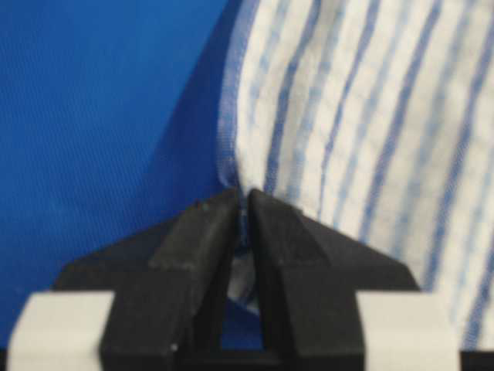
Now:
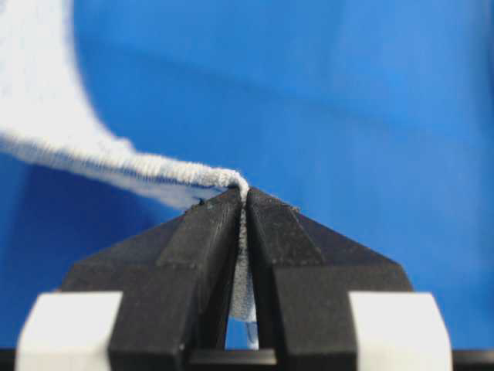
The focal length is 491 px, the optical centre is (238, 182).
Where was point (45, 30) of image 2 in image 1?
out of view
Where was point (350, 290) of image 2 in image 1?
on the gripper
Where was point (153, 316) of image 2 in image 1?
on the gripper
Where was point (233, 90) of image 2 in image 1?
out of view
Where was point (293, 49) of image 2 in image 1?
out of view
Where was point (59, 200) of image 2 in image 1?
out of view
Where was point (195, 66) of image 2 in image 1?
out of view
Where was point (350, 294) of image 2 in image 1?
on the gripper
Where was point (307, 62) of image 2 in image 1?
out of view
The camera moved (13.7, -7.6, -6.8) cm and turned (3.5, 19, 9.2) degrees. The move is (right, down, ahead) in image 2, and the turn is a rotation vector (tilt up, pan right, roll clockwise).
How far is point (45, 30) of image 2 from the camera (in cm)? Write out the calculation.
In image 1: out of view, so can't triangulate
Estimated depth: about 33.8 cm
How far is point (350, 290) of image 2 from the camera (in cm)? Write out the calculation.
In image 1: it moves with the camera, so can't triangulate
Estimated depth: about 8.3 cm
